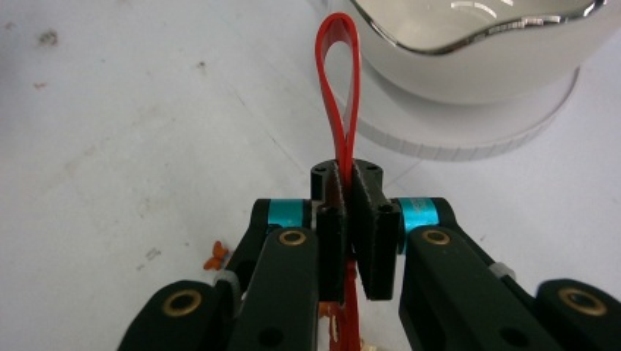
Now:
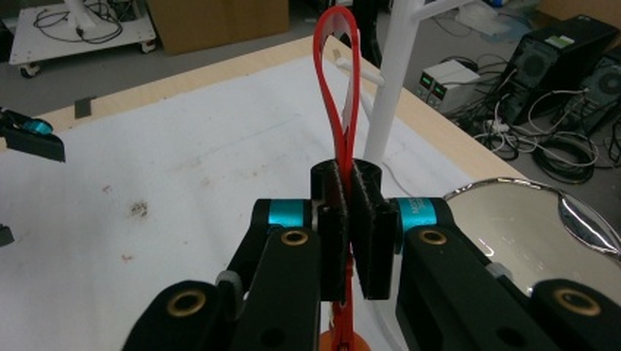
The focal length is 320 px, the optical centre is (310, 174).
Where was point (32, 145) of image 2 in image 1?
moved
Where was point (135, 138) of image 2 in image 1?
out of view
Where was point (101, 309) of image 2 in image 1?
[17, 134]
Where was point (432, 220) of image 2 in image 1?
on the gripper
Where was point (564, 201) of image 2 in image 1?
out of view
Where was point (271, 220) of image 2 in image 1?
on the gripper
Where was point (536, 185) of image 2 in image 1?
out of view
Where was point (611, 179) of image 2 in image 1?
out of view
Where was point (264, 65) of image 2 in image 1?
out of view
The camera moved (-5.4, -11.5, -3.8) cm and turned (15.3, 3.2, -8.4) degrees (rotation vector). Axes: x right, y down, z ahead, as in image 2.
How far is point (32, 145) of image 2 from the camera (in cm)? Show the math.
In image 1: it moved, so can't triangulate
Depth ≈ 25.1 cm
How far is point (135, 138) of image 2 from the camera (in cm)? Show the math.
In image 1: out of view, so can't triangulate
Depth ≈ 40.2 cm
